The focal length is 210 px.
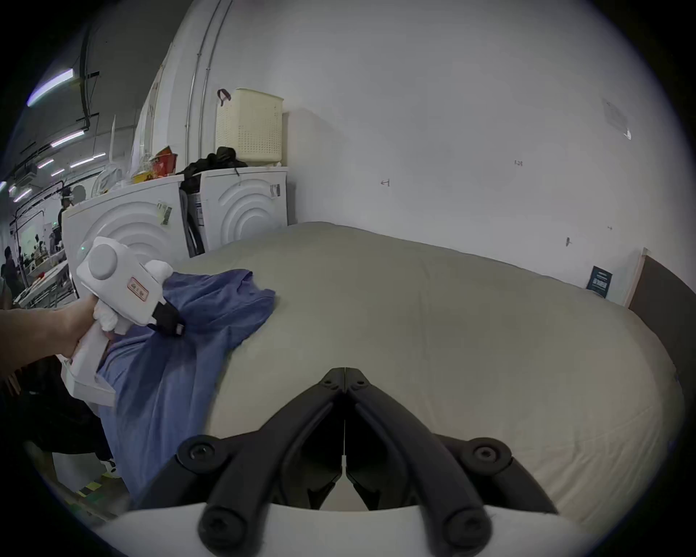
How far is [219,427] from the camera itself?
0.173m

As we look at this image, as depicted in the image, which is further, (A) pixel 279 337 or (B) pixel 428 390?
(A) pixel 279 337

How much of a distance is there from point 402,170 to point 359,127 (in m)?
0.341

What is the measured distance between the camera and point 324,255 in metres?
0.687

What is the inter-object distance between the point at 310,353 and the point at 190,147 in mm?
1866

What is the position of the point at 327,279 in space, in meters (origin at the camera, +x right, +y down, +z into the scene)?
(-0.053, 0.002, 0.524)

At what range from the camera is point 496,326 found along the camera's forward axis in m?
0.354

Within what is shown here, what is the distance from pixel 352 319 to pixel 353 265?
263mm

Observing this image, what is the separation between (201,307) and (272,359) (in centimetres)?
22.4

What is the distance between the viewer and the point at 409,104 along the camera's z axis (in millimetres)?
740

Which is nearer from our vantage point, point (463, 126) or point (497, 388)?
point (497, 388)

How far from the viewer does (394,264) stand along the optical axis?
25.11 inches

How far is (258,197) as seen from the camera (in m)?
0.984

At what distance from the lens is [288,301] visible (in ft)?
1.397

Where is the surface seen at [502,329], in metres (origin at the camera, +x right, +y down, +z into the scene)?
(0.324, 0.105, 0.345)

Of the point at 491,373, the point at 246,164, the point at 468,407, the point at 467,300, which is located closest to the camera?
the point at 468,407

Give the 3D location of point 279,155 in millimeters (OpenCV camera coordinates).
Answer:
(-436, -789, 1115)

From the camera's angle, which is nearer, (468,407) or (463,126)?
(468,407)

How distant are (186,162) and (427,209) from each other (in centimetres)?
178.3

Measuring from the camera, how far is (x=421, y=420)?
0.651 feet

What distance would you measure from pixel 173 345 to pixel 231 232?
2.523 feet

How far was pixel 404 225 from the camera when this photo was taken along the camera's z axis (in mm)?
1001

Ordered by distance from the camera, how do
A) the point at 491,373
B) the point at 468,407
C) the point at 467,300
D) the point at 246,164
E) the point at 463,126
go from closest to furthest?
the point at 468,407
the point at 491,373
the point at 467,300
the point at 463,126
the point at 246,164
